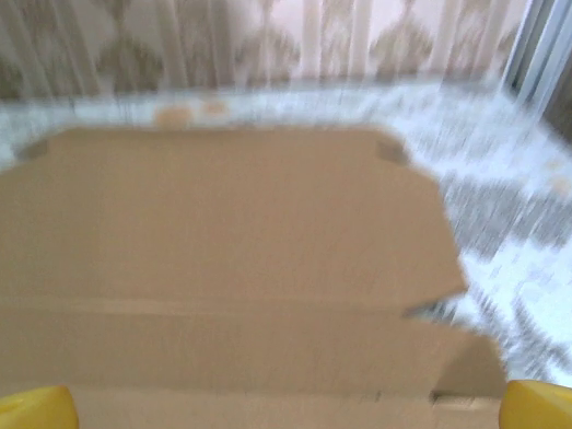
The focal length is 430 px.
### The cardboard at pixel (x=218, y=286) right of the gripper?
No.

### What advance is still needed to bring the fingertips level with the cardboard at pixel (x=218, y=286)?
Approx. 156 mm.

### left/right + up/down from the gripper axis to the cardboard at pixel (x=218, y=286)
Left 40 mm, down 62 mm.

